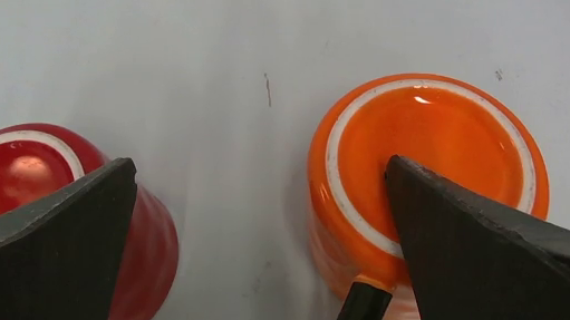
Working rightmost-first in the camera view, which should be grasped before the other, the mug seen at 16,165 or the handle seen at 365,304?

the handle

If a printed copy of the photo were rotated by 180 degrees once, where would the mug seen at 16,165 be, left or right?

right

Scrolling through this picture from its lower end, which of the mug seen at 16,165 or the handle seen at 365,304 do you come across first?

the handle

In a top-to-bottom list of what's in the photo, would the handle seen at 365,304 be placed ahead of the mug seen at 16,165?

no

